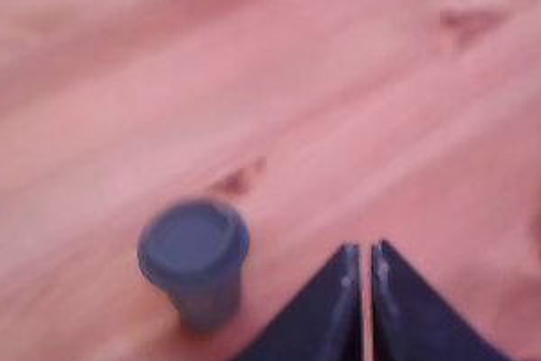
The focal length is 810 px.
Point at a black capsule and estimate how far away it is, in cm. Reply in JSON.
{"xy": [193, 260], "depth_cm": 25.7}
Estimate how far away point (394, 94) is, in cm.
36.7
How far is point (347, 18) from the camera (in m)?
0.410
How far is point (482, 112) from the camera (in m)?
0.357
